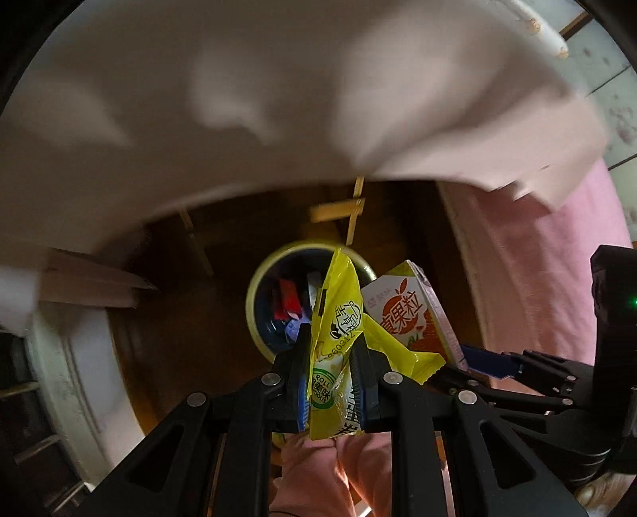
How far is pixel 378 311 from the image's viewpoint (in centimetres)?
14.6

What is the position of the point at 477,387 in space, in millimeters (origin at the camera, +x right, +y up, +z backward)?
(76, -59, -100)

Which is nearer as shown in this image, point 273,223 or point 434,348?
point 434,348

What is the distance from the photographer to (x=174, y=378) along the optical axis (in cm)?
51.3

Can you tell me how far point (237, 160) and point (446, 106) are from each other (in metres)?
0.10

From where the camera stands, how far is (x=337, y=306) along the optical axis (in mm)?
102

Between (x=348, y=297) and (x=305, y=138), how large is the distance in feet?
0.24

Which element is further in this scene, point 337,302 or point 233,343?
point 233,343

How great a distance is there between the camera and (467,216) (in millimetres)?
416

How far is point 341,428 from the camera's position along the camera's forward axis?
83mm

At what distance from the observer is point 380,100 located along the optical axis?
3.13 inches

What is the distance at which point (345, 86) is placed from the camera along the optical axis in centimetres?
6.9

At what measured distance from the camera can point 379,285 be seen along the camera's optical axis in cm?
15.2

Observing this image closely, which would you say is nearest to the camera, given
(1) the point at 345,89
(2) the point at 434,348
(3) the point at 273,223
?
(1) the point at 345,89

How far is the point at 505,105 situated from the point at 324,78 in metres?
0.10

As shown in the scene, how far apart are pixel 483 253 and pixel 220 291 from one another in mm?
611

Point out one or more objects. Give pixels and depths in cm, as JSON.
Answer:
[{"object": "pale cloth", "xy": [279, 100], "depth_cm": 7.0}]

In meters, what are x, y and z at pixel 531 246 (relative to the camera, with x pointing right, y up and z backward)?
(0.315, 0.040, -0.289)
